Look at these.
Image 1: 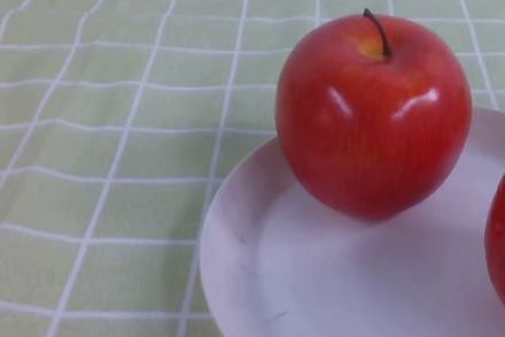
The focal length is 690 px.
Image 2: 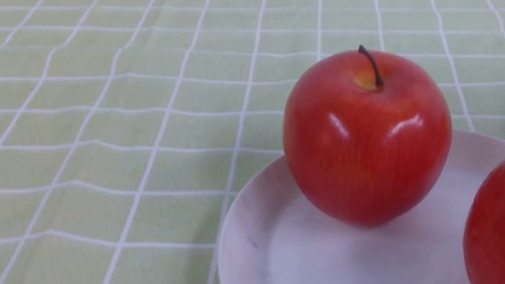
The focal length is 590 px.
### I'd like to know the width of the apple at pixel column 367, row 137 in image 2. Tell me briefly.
Somewhere near 3.1 inches.

